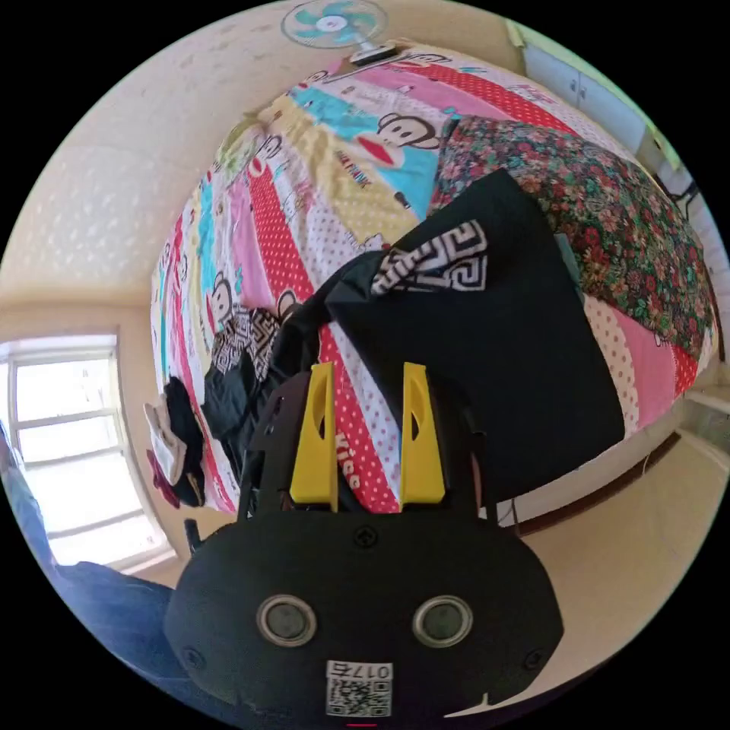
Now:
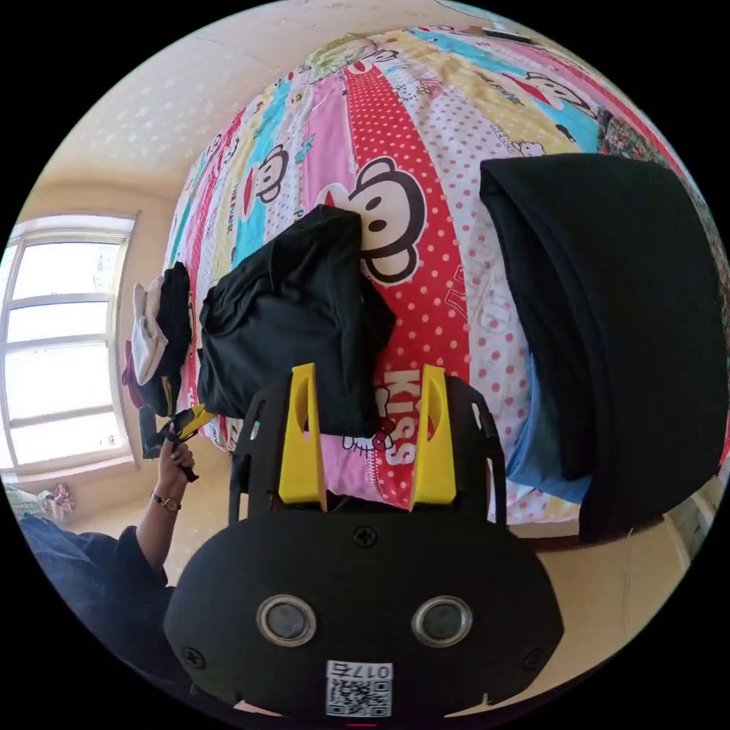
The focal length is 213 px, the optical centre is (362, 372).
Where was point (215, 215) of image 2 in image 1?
[191, 336]
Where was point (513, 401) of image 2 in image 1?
[396, 436]
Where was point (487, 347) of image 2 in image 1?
[371, 411]
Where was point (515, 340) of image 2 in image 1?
[384, 403]
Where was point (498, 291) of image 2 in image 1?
[368, 377]
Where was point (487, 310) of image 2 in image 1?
[365, 391]
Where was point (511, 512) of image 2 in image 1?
hidden
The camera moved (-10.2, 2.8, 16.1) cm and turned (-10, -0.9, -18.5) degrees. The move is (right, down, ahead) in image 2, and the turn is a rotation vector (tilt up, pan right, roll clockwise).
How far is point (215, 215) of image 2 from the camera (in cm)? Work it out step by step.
Same point in image 1: (191, 336)
Lens distortion: too large to triangulate
Estimated depth ≈ 41.0 cm
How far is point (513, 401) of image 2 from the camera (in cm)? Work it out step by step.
Same point in image 1: (396, 436)
Lens distortion: too large to triangulate
Estimated depth ≈ 16.1 cm
